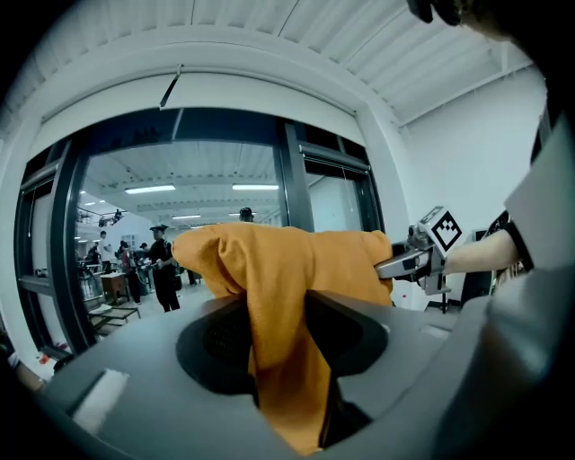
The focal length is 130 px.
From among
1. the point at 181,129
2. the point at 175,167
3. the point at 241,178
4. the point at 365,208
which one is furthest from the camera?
the point at 241,178

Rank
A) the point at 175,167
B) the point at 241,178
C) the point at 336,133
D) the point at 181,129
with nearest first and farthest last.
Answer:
the point at 181,129 → the point at 336,133 → the point at 175,167 → the point at 241,178

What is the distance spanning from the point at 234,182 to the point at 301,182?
2.61 metres

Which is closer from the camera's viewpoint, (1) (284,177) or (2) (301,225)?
(2) (301,225)

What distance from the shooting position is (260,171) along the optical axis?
2857mm

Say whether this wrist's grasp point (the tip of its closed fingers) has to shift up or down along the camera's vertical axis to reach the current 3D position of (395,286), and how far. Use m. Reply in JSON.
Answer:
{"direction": "down", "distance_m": 0.474}

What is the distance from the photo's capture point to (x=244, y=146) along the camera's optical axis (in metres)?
2.03

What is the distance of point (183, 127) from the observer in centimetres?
69.9

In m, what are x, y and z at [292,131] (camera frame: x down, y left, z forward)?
(-0.683, -0.048, 0.816)

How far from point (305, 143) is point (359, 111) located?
39.09 inches

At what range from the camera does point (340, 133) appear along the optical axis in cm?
97.1

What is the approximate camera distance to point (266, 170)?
9.350 ft

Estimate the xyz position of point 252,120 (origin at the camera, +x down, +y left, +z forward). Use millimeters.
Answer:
(-839, 249, 859)

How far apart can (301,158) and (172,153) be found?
231.6 cm

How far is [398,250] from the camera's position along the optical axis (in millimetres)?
281

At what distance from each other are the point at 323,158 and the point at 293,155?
0.947 feet

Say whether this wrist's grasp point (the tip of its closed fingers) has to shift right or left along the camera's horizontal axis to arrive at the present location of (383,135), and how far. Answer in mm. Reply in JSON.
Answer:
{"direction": "right", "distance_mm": 929}

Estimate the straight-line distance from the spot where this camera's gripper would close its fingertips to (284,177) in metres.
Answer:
0.86

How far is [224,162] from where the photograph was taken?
7.593ft

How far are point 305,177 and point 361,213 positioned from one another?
0.83m

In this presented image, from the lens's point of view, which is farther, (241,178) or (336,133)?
(241,178)

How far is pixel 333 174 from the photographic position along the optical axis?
1135 millimetres

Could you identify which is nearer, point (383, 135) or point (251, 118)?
point (251, 118)

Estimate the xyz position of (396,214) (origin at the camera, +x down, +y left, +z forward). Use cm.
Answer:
(-14.3, -98.5, 100.6)

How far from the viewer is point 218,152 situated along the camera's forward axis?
6.604 ft

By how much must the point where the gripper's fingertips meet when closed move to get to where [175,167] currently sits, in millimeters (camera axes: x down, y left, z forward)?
(-1261, 2112, 1940)

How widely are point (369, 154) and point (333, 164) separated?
1.783 ft
